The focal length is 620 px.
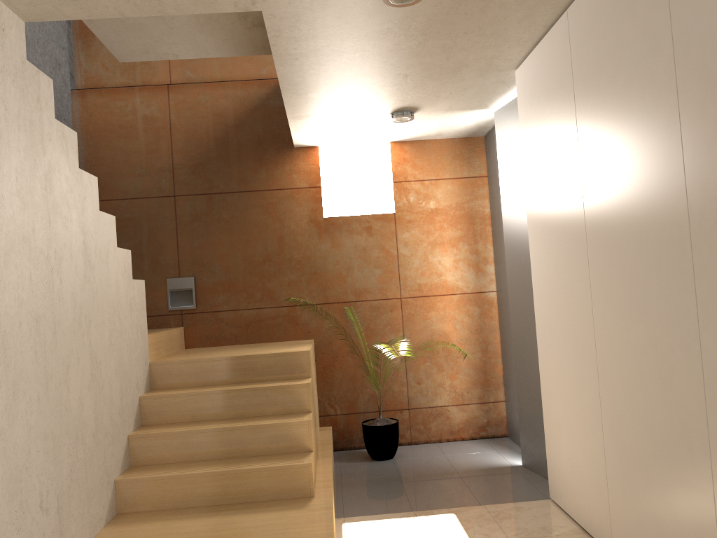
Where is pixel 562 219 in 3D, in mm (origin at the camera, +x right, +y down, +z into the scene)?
(1010, -244, 3071)

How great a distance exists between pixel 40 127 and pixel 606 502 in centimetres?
301

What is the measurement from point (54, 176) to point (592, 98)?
94.6 inches

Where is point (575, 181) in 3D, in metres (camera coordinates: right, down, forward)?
(1.01, -0.41, 2.89)

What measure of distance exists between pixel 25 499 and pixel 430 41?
2718 mm

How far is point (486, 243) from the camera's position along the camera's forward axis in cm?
521

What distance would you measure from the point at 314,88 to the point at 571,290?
6.23ft

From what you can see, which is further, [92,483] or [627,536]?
[92,483]

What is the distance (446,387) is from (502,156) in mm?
1960

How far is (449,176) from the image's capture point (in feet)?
17.1

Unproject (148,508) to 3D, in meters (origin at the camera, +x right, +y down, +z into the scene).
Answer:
(-1.12, 1.27, 3.30)

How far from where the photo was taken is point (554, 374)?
131 inches

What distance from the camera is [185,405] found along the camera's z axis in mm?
3821

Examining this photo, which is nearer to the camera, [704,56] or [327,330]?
[704,56]

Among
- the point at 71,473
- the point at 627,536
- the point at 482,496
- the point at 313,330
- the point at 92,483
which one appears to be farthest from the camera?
the point at 313,330

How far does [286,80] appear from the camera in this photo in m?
3.55

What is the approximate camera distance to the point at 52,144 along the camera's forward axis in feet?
9.24

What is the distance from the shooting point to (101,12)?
2.59 m

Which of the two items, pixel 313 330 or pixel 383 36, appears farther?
pixel 313 330

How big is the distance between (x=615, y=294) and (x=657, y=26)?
1.03m

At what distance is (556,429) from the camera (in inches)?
133

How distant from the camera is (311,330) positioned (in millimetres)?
5120

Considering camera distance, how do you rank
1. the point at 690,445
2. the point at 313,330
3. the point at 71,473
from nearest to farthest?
the point at 690,445, the point at 71,473, the point at 313,330
